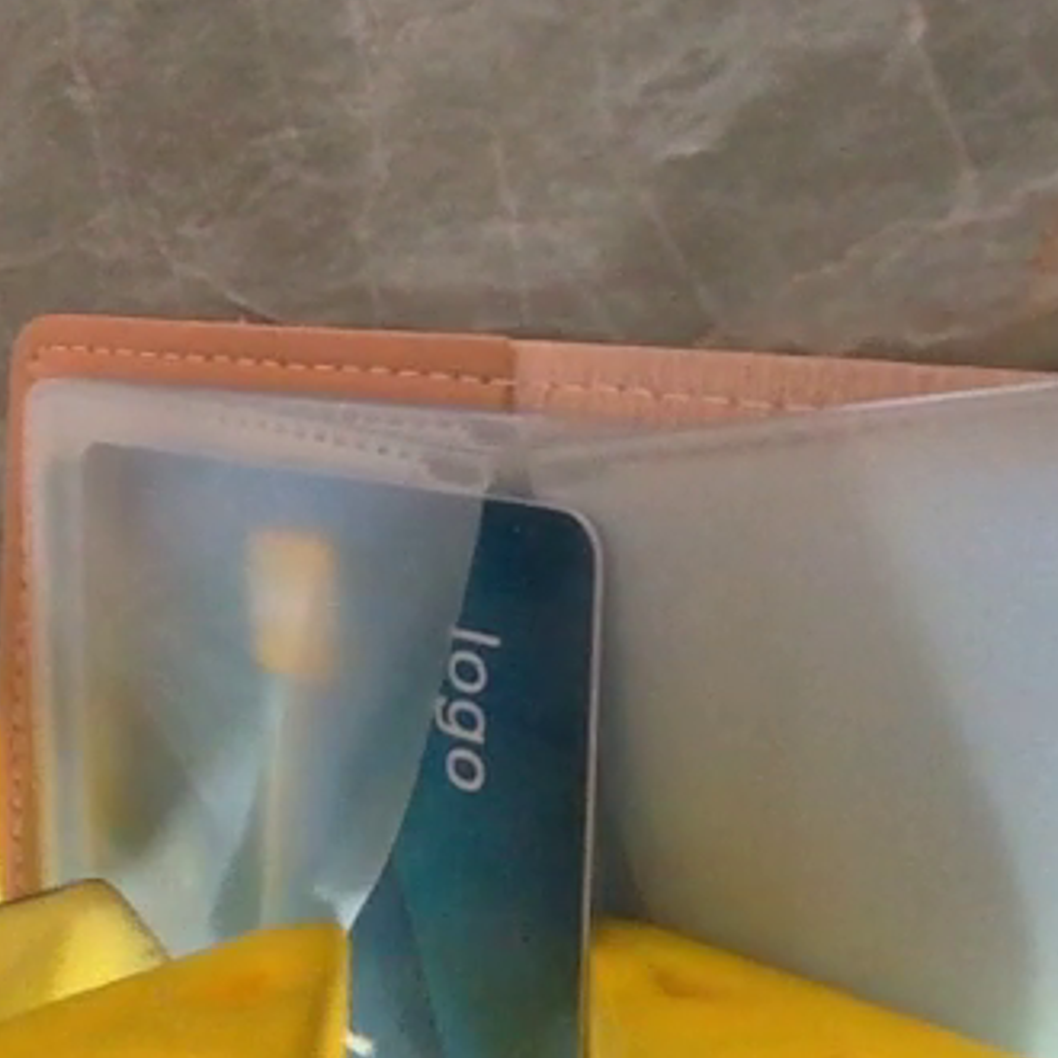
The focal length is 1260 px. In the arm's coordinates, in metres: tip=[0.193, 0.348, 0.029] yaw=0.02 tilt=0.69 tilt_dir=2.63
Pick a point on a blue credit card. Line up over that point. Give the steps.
Blue credit card: at (504, 774)
Where the gripper would land: (460, 980)
Error right in the image ≈ 0.004 m
Error up in the image ≈ 0.017 m
Image right, in the arm's axes = (cos(yaw), sin(yaw)) = (cos(0.02), sin(0.02)) = (1.000, 0.020)
Image up, in the arm's axes = (-sin(yaw), cos(yaw)) = (-0.020, 1.000)
Move = error right × image right + error up × image up = 0.004 × (1.000, 0.020) + 0.017 × (-0.020, 1.000) = (0.004, 0.017) m
Target = tip + move = (0.193, 0.348) + (0.004, 0.017) = (0.197, 0.365) m
Length of the move = √(0.004² + 0.017²) = 0.017 m
Lined up to begin with (within 0.02 m)? 0.017 < 0.02, so yes
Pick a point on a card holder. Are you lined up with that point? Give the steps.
Card holder: at (251, 351)
Where the gripper would land: (460, 980)
Error right in the image ≈ -0.031 m
Error up in the image ≈ 0.047 m
Image right, in the arm's axes = (cos(yaw), sin(yaw)) = (cos(0.02), sin(0.02)) = (1.000, 0.020)
Image up, in the arm's axes = (-sin(yaw), cos(yaw)) = (-0.020, 1.000)
Move = error right × image right + error up × image up = -0.031 × (1.000, 0.020) + 0.047 × (-0.020, 1.000) = (-0.032, 0.046) m
Target = tip + move = (0.193, 0.348) + (-0.032, 0.046) = (0.161, 0.394) m
Length of the move = √((-0.032)² + 0.046²) = 0.056 m
Lined up (within 0.02 m)? 0.056 ≥ 0.02, so no
